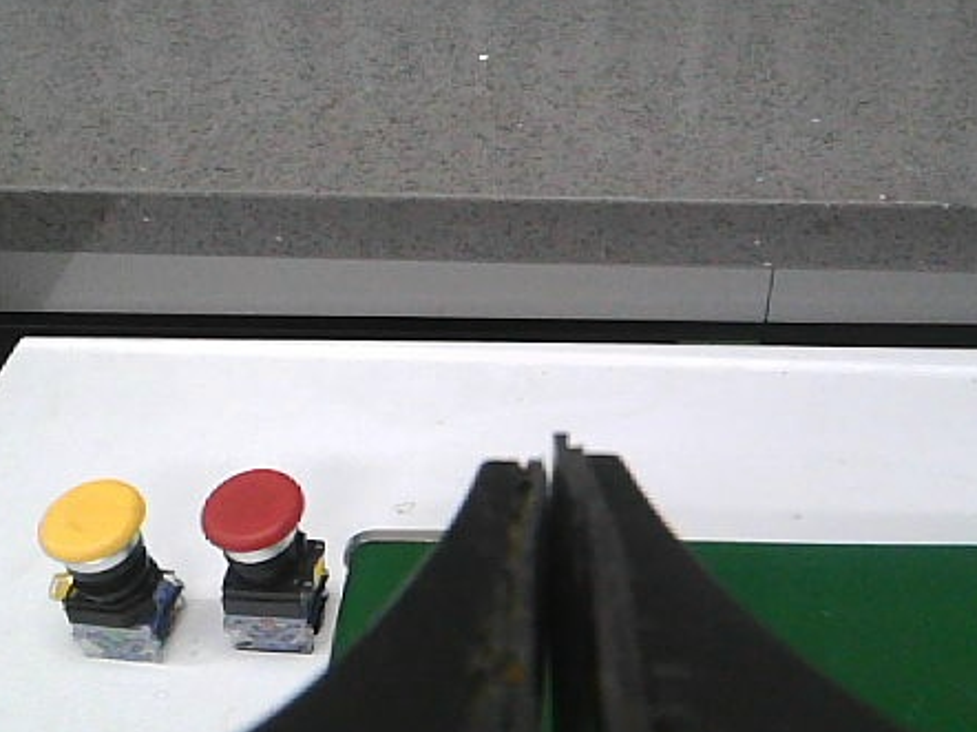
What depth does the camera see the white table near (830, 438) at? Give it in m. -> Its depth is about 0.537 m.
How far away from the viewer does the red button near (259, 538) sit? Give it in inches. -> Roughly 16.1 in.
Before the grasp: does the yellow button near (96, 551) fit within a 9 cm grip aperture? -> Yes.
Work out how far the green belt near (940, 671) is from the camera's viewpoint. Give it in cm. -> Roughly 35.9 cm.
